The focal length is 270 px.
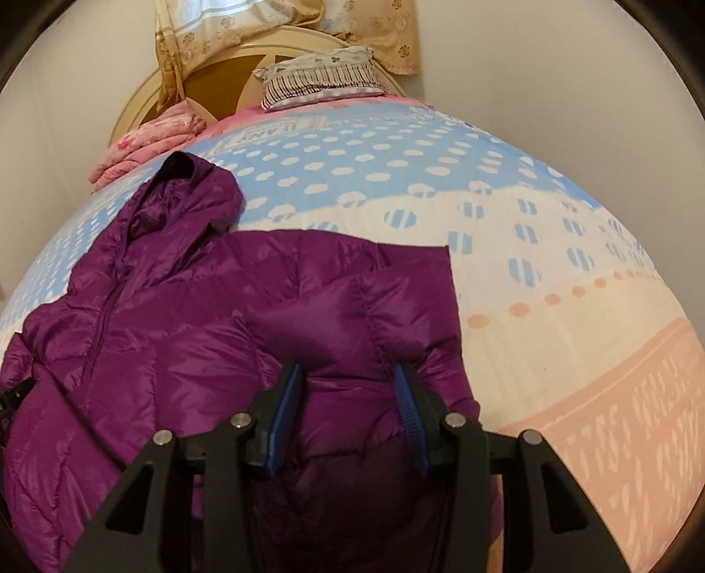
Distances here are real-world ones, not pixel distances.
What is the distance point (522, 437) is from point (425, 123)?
627mm

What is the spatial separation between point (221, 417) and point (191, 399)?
0.019 metres

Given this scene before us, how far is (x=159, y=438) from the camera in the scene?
6.1 cm

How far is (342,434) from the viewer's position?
0.334ft

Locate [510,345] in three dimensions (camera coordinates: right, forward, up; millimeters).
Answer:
(96, 135, -26)

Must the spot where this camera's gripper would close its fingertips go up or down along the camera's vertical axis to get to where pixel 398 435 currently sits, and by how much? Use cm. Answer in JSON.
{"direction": "down", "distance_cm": 1.9}

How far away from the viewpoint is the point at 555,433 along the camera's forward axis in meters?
0.095

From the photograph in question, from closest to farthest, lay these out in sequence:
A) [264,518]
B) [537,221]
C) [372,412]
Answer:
1. [264,518]
2. [372,412]
3. [537,221]

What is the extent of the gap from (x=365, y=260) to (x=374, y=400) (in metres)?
0.091

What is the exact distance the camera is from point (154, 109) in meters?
0.947

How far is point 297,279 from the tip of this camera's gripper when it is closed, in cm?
7.0

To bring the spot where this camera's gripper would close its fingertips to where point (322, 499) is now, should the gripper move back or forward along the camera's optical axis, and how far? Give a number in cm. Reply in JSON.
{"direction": "back", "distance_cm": 4.7}

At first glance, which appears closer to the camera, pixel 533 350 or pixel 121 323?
pixel 533 350

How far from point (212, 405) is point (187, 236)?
16.1cm

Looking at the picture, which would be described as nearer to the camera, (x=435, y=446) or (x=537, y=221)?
(x=435, y=446)

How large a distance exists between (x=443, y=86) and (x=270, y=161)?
1467mm

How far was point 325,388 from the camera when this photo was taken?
12.0 centimetres

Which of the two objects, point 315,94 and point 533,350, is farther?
point 315,94

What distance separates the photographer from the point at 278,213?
0.853 feet

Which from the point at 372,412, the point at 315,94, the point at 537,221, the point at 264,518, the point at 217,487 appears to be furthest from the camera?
the point at 315,94

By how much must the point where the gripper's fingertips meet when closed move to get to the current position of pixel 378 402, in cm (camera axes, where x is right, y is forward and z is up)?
(1.4, -1.5, -0.8)

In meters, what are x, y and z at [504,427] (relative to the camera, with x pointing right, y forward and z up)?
(0.078, 0.106, -0.062)

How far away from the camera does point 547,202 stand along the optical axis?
23.6 centimetres

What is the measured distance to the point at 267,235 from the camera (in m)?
0.196

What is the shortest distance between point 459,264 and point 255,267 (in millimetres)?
143

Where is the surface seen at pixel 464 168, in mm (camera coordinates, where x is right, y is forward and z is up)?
(157, 298, 173)

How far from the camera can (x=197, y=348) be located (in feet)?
0.426
